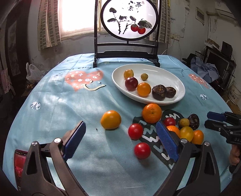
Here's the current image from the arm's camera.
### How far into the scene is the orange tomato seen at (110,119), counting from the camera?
17.2 cm

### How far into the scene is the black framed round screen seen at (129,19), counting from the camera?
36.0 cm

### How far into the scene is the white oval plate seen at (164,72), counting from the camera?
36.7 cm

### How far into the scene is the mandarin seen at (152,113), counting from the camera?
18.3 cm

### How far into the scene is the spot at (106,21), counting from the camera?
37.2 cm

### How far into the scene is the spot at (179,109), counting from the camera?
23.3 cm

